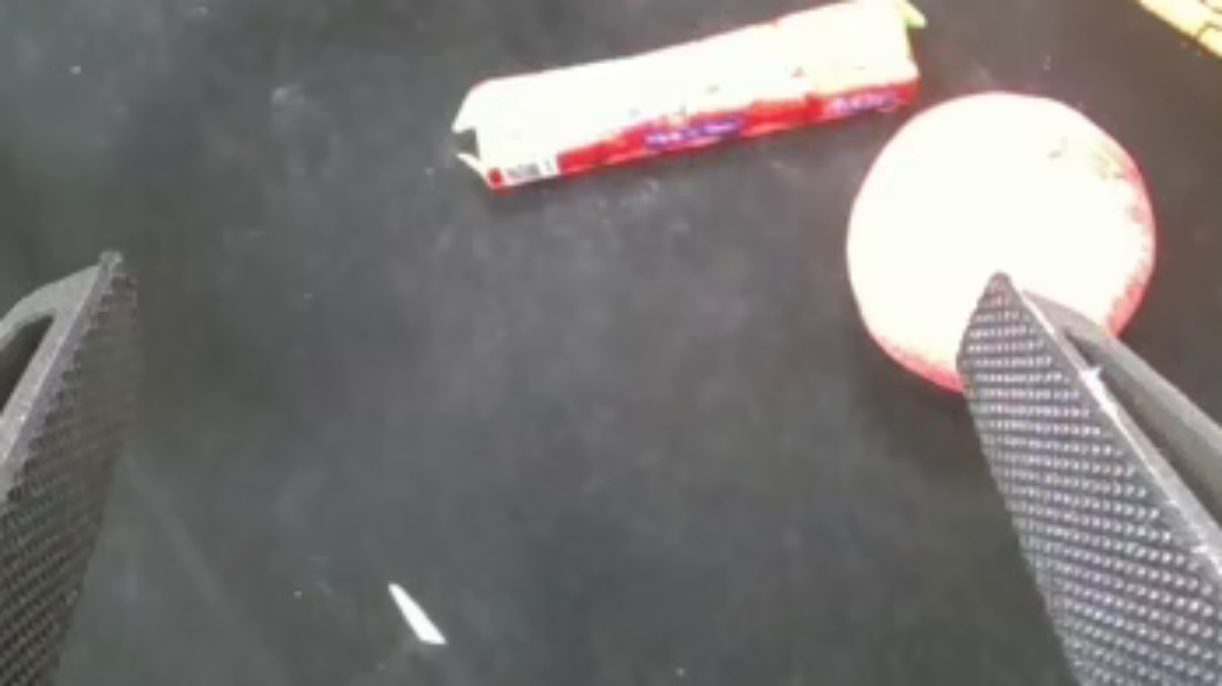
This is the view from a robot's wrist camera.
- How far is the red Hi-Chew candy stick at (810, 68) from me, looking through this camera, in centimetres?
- ~32.3 centimetres
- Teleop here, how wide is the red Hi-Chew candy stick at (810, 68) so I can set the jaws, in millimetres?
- ~28 millimetres
